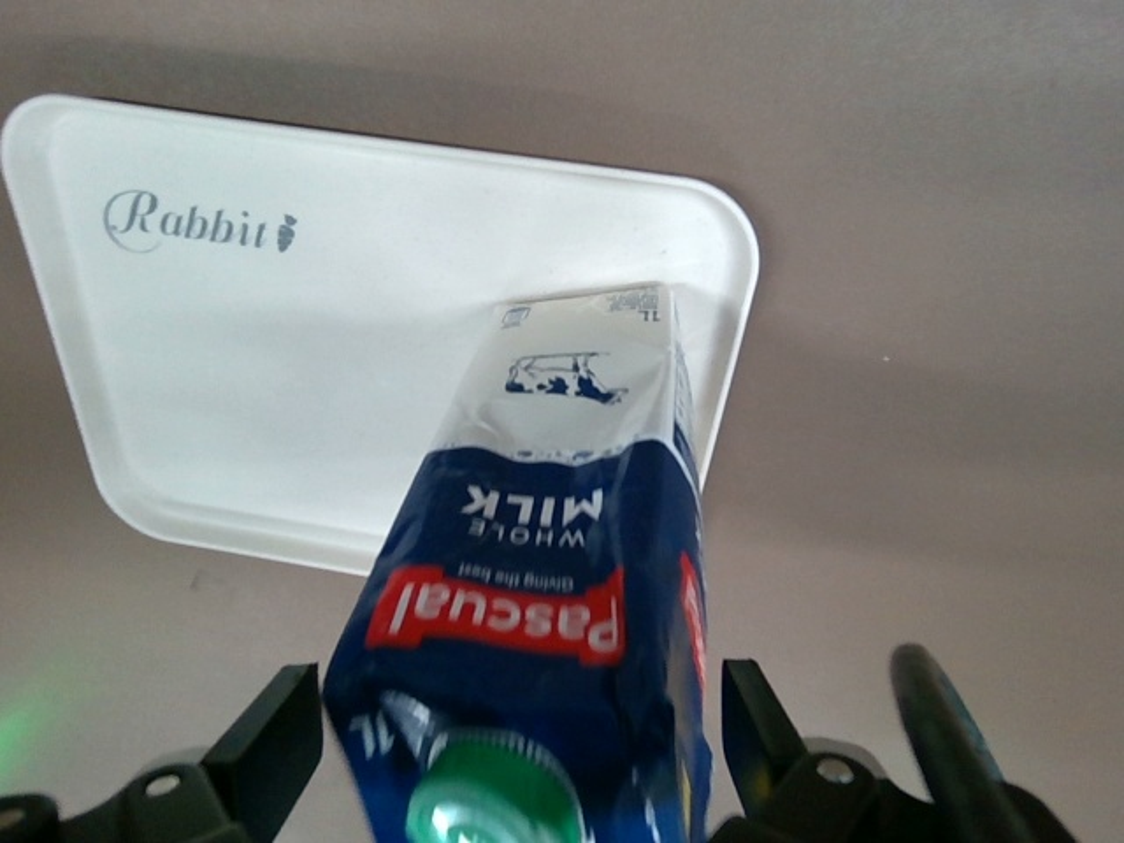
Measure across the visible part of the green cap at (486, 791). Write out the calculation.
True size ≈ 2.8 cm
Edge pixels: (415, 791), (571, 791)
Apparent size = 571 − 415 = 156 px
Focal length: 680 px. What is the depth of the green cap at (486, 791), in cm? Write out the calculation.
Distance = focal length × true size / apparent size = 680 × 2.8 / 156 = 12.2 cm
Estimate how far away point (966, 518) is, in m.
0.320
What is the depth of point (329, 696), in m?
0.130
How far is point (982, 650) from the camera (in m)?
0.359
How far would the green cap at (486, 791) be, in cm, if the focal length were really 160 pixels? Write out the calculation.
Distance = focal length × true size / apparent size = 160 × 2.8 / 156 = 2.9 cm
